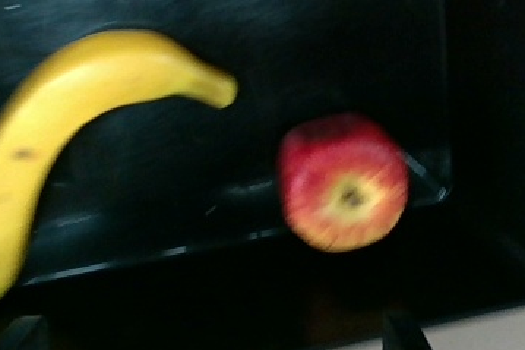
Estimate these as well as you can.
1. is the apple near column 342, row 167 over 10 cm wide
Answer yes or no.
No.
2. How much distance lies between the apple near column 342, row 167 and the banana near column 111, row 69, point to point? Report lengths in cm. Digits only.
12.4
3. Depth reading at the apple near column 342, row 167? Report lengths in cm. Digits only.
28.3
